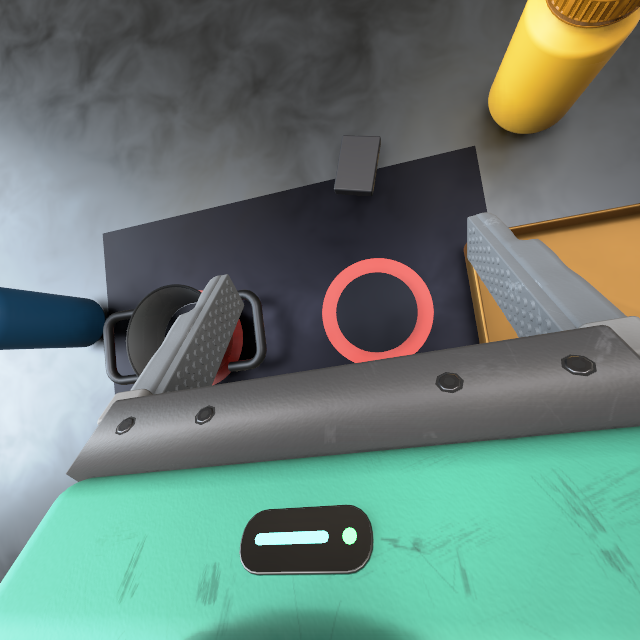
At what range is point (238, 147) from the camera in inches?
14.25

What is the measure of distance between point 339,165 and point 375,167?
0.037m

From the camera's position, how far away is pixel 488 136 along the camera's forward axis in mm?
307

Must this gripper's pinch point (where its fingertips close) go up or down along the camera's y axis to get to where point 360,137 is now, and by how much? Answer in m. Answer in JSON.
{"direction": "up", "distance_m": 0.160}

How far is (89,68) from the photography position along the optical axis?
41.3 centimetres

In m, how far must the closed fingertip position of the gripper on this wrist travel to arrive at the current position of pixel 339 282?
0.177

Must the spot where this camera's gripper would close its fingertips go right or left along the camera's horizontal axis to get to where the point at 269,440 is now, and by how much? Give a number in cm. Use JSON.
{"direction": "left", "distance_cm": 2.0}

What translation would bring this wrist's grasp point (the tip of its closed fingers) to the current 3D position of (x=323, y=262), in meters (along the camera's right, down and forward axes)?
(-0.007, -0.035, 0.184)

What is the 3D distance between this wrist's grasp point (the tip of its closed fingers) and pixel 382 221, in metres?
0.197

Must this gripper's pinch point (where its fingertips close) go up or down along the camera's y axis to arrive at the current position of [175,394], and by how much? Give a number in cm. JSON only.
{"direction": "down", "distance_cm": 4.4}

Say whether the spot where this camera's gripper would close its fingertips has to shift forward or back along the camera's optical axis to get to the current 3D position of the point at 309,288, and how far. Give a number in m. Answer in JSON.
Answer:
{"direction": "forward", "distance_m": 0.186}

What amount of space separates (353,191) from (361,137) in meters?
0.055

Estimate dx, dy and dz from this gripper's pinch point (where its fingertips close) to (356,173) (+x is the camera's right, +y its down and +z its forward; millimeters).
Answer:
(26, -123, 170)

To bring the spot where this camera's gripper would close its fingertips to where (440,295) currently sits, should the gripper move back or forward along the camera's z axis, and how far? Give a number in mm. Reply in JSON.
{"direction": "forward", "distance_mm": 158}

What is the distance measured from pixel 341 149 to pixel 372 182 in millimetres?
49

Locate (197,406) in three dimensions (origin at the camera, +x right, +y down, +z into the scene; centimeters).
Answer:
(-2.8, 1.9, 7.1)

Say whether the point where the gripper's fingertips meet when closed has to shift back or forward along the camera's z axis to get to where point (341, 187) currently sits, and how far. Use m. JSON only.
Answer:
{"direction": "forward", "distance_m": 0.172}

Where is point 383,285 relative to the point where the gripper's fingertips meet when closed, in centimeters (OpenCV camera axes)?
(5.2, -0.9, 16.4)

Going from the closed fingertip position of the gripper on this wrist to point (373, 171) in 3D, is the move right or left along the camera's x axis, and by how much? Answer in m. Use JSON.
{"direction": "right", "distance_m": 0.043}

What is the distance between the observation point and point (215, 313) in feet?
0.451
